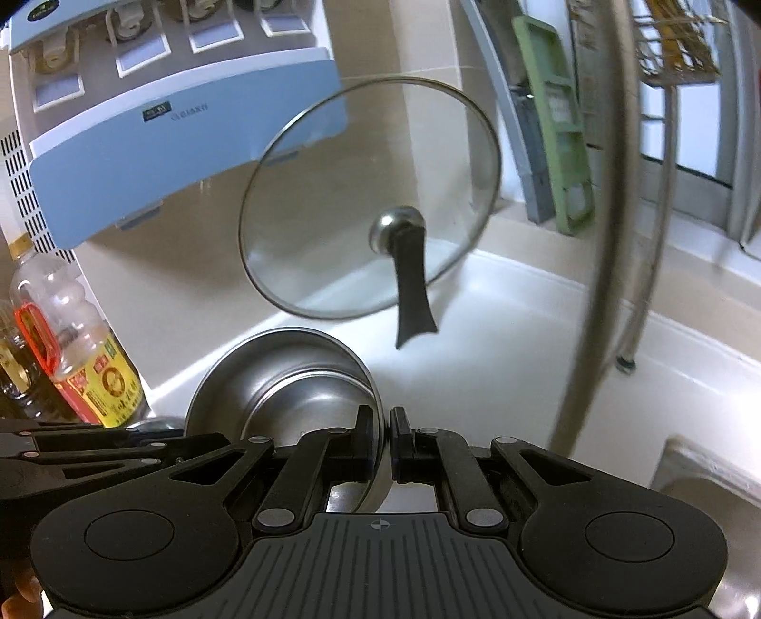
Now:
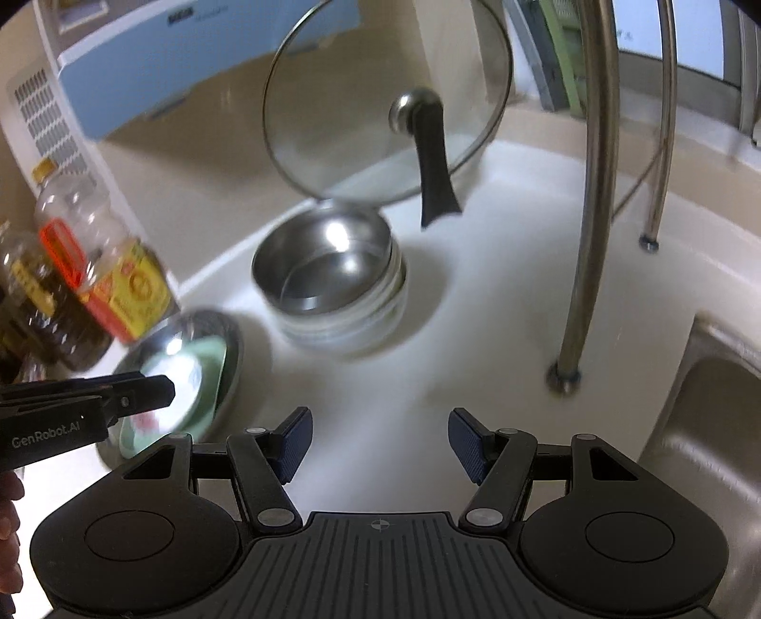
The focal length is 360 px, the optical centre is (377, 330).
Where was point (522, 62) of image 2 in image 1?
[511, 166]
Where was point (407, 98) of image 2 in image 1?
[390, 218]
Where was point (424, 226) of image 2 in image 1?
[398, 347]
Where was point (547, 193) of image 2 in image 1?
[526, 308]
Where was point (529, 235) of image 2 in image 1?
[504, 360]
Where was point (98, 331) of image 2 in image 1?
[71, 414]
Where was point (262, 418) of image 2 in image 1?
hidden
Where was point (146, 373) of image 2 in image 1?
hidden
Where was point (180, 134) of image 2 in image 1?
[155, 238]
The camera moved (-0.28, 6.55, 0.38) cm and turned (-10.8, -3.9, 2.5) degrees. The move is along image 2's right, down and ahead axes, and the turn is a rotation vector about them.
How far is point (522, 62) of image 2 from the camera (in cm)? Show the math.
In image 1: (511, 166)
Lens distortion: too large to triangulate
Estimated depth: about 37.1 cm
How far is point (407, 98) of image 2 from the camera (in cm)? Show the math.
In image 1: (390, 218)
Lens distortion: too large to triangulate
Estimated depth: about 32.2 cm
